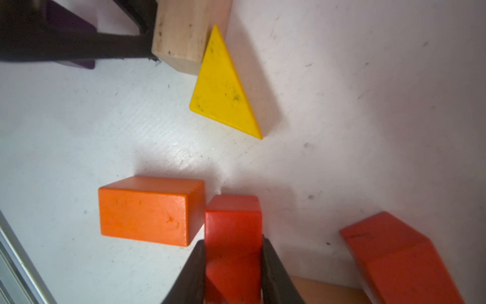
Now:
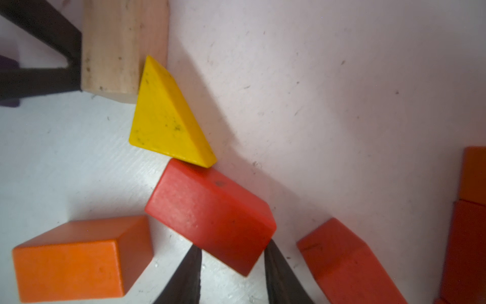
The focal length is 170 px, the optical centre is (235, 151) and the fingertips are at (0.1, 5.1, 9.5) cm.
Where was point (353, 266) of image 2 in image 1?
[411, 259]
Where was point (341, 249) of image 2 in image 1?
[397, 241]
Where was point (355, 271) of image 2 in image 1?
[411, 264]
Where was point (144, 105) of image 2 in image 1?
[207, 73]
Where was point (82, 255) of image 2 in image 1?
[154, 204]
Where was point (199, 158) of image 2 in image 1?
[254, 129]
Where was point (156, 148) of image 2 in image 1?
[214, 116]
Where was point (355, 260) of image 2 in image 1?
[413, 253]
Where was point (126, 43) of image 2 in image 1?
[198, 10]
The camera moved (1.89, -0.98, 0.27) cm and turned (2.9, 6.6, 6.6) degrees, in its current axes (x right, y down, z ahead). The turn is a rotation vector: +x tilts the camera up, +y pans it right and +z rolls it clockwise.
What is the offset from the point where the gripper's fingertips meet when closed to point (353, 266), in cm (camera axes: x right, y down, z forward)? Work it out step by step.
In image 1: (411, 259)
Lens distortion: small
Without the rotation = (411, 259) rotated by (-2.9, -6.6, -6.6) degrees = (389, 240)
Disparity in x = 389 - 353 = 36 px
Pixels from centre = 389 - 235 = 154 px
Depth = (focal length * move right - pixels from centre * move ahead) / disparity = (170 * 1.89 - 154 * 0.27) / 36 = (321.3 - 41.58) / 36 = 279.72 / 36 = 7.8 cm
Right of the camera ~ 5.4 cm
Down from the camera ~ 4.9 cm
Offset = (right, down, depth) - fingertips = (5.4, 4.9, 7.8) - (0.1, 5.1, 9.5) = (5.3, -0.2, -1.7) cm
Between the fingers? no
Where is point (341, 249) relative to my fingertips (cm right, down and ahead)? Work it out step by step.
In image 1: (397, 241)
Lens distortion: small
Without the rotation = (397, 241) rotated by (-2.9, -6.6, -6.6) degrees = (375, 226)
Disparity in x = 375 - 341 = 34 px
Pixels from centre = 375 - 235 = 140 px
Depth = (focal length * move right - pixels from centre * move ahead) / disparity = (170 * 1.89 - 140 * 0.27) / 34 = (321.3 - 37.8) / 34 = 283.5 / 34 = 8.3 cm
Right of the camera ~ 5.2 cm
Down from the camera ~ 4.4 cm
Offset = (right, down, depth) - fingertips = (5.2, 4.4, 8.3) - (0.1, 5.1, 9.5) = (5.1, -0.7, -1.2) cm
Between the fingers? no
